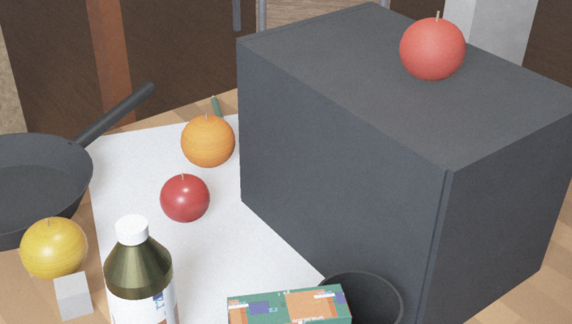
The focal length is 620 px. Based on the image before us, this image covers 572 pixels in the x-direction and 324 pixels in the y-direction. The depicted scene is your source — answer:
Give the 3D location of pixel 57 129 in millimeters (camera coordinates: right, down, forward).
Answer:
(-1012, -142, 2760)

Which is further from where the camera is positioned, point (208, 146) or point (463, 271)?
point (208, 146)

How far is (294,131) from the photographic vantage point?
706 millimetres

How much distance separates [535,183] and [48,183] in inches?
25.85

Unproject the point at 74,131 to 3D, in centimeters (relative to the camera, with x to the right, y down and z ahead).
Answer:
(-93.5, -13.6, 275.3)

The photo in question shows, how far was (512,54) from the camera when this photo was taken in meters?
2.193

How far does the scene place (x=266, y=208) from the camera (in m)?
0.826

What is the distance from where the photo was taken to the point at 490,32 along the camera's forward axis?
203.9 cm

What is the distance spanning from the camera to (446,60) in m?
0.629

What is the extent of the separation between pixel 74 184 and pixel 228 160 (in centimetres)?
22.9

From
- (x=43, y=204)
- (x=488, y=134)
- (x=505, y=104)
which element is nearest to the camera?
(x=488, y=134)

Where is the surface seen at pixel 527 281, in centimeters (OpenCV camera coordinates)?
(29.7, 14.6, 76.5)

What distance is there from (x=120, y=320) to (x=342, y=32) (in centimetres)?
42.3

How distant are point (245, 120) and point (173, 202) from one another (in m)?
0.142

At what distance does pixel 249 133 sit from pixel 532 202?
34.6 cm

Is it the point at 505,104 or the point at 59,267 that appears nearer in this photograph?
the point at 505,104

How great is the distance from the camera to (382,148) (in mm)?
590

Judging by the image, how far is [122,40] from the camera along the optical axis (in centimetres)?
196.4

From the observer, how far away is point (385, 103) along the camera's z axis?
626 millimetres

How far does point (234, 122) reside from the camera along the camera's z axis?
41.67 inches

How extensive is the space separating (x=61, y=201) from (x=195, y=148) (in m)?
0.201

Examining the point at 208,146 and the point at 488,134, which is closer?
the point at 488,134

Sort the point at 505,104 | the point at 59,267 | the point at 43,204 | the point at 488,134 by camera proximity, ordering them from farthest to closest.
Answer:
the point at 43,204, the point at 59,267, the point at 505,104, the point at 488,134
